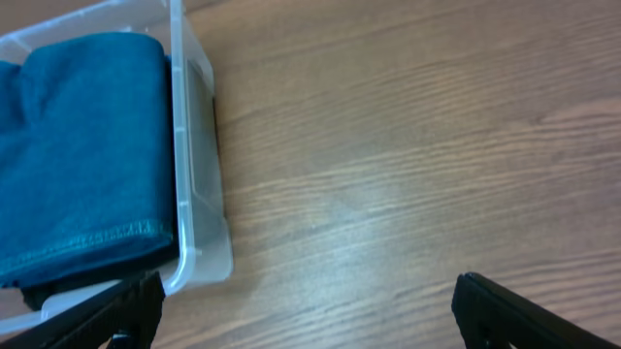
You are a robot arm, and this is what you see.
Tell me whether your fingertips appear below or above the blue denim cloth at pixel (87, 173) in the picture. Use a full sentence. In the picture, the fingertips are below the blue denim cloth at pixel (87, 173).
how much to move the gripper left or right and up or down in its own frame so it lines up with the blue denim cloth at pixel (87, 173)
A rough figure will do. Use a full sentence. The sideways and vertical offset from the gripper's axis to the blue denim cloth at pixel (87, 173) is 0.23 meters left and 0.06 meters down.
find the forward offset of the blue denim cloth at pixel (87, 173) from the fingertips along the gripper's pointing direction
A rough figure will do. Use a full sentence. Along where the gripper points, the separation between its tips and the blue denim cloth at pixel (87, 173) is 0.22 meters.
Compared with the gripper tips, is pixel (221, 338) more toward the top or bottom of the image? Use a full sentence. Pixel (221, 338) is nearer the bottom of the image than the gripper tips.
